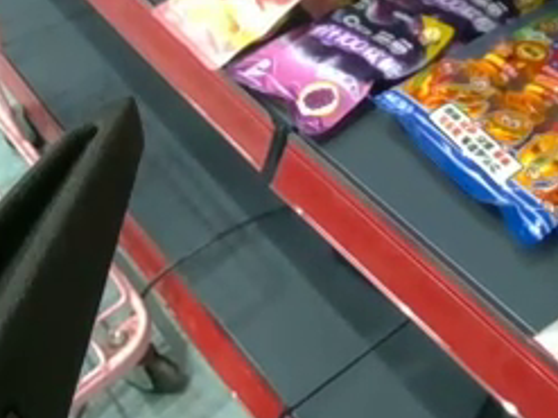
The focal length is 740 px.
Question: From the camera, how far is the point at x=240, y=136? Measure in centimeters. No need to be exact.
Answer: 60

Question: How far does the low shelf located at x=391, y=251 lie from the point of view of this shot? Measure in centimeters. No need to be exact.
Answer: 49

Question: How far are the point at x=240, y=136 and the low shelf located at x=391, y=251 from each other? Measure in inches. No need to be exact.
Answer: 7

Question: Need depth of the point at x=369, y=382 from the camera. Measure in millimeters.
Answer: 857

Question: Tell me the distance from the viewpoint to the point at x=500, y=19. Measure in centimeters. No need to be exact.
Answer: 60

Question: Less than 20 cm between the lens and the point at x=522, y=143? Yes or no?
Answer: No.

